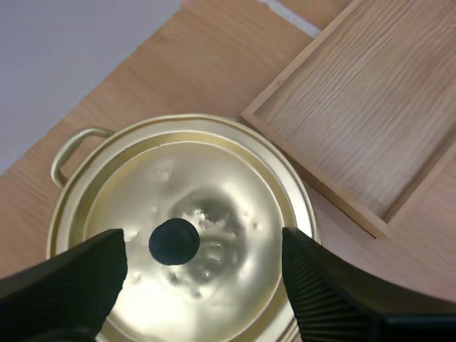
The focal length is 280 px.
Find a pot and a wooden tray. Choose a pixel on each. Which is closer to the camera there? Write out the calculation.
Pot: pixel (201, 169), depth ≈ 19.0 cm
Wooden tray: pixel (360, 110), depth ≈ 25.9 cm
Depths: 19.0 < 25.9
Closer: pot
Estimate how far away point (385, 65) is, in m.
0.27
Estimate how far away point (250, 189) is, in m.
0.18
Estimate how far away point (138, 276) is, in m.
0.17
